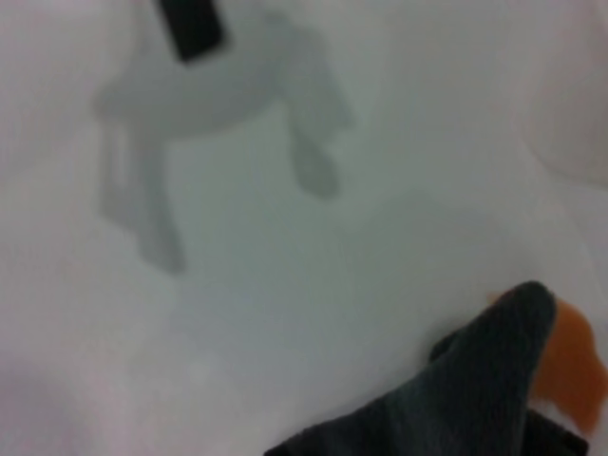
what is distance of the spot at (x=232, y=146) to the camera
Answer in centimetres. A rough figure will do. Number only.
24
Could you tell me how far apart the spot at (x=89, y=50) and the spot at (x=322, y=180) really are (centimetres)? A rough figure will do. Number only.
12
Depth to the spot at (x=89, y=50), please. Answer in centimetres. A rough figure will do. Number only.
25
Looking at this photo, what's the depth of the spot at (x=370, y=214) (centimetres)? A rough figure will do. Number only.
23
camera to the spot at (x=296, y=314) distance pls
Answer in centimetres. A rough figure will do. Number only.
22
Calculate the distance from the spot at (x=296, y=314) to the spot at (x=66, y=146). Answer in centimetres. A rough figure will do. Number only.
11
What's the range from the camera to the spot at (x=322, y=180) (centimetres)? A rough figure will do. Number only.
23
What's the camera's distance to the spot at (x=101, y=143) (centimetres)? A rough figure will do. Number only.
23
